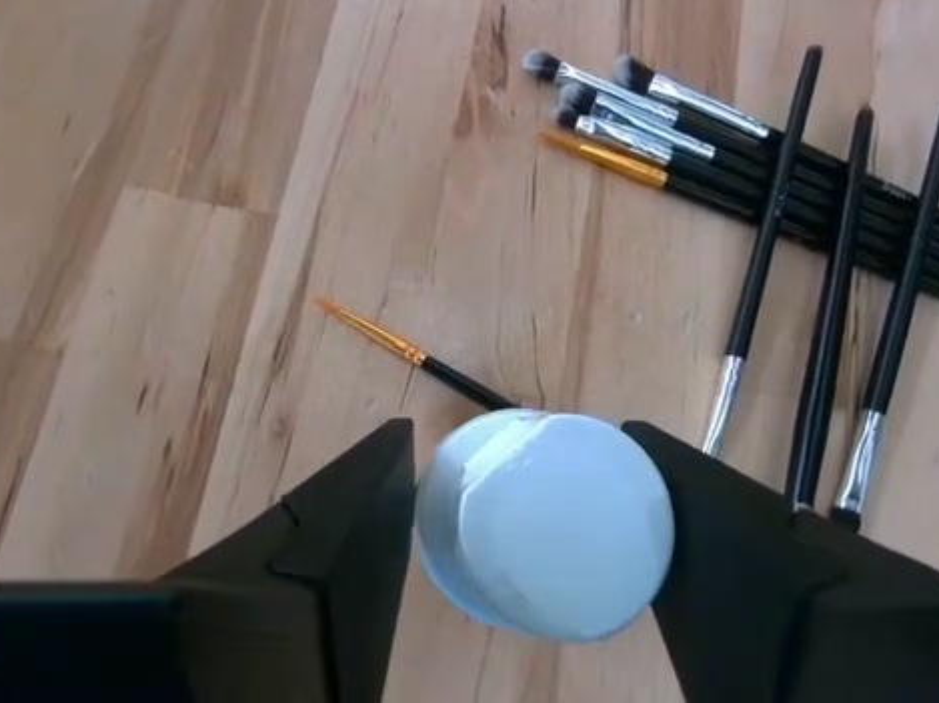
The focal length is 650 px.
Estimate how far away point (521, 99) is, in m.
0.20
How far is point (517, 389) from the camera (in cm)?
18.2
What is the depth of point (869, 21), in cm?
22.7
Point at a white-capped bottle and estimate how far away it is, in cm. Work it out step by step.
Position in the image: (543, 523)
Edge pixels: (531, 635), (558, 414)
Size in the image = sqrt((558 - 531)**2 + (635 - 414)**2) = 223 px
Physical size ~ 2.7 cm
Distance = focal length * physical size / size in the image = 650 * 2.7 / 223 = 7.9 cm
